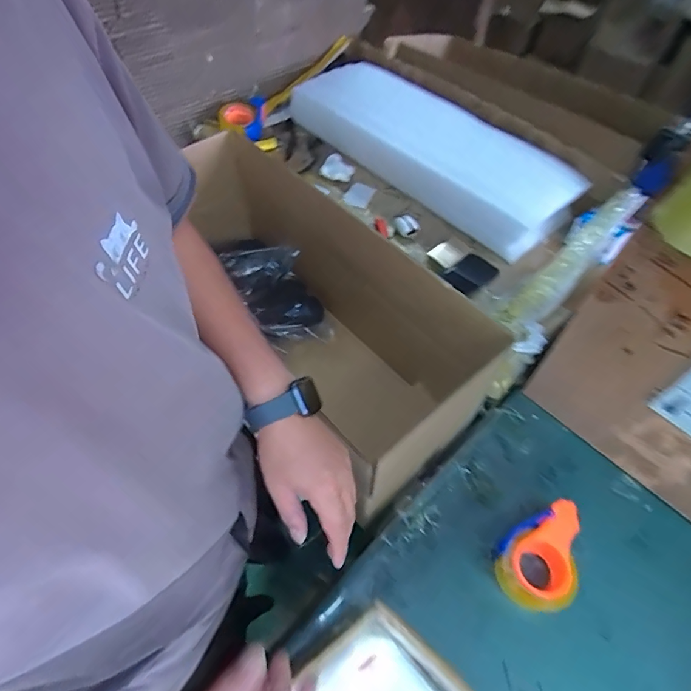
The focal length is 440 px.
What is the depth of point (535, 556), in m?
0.651
